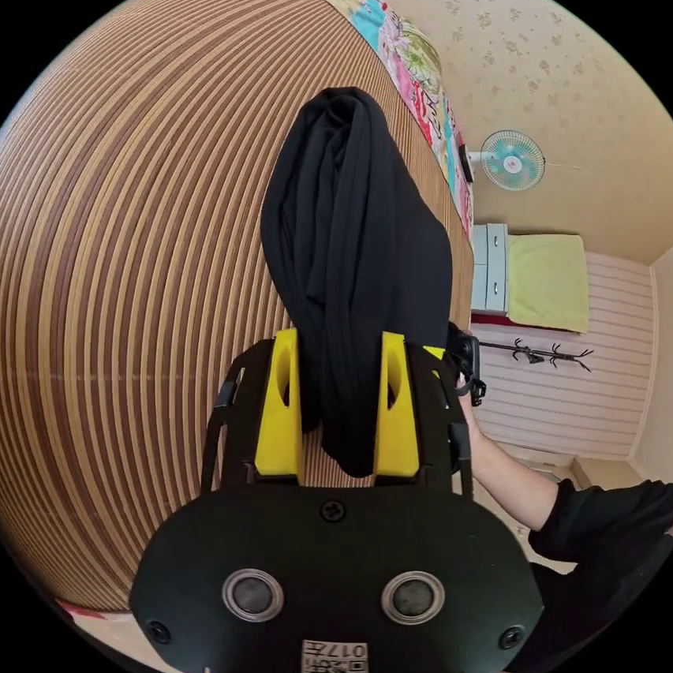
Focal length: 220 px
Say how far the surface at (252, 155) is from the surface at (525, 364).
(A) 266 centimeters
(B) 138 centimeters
(A) 266 centimeters
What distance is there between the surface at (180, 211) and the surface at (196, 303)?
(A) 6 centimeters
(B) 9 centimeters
(A) 6 centimeters
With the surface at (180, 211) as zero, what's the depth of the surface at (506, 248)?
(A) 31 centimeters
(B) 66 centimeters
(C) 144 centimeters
(C) 144 centimeters
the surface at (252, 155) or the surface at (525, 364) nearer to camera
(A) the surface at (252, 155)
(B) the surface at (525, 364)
(A) the surface at (252, 155)
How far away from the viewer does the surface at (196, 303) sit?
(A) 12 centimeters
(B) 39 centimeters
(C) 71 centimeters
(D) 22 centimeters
(A) 12 centimeters
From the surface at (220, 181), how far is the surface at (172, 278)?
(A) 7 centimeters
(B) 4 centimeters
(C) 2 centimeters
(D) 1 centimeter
(A) 7 centimeters
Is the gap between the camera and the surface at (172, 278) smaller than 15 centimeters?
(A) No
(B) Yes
(B) Yes
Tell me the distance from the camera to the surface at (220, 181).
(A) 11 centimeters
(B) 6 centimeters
(A) 11 centimeters
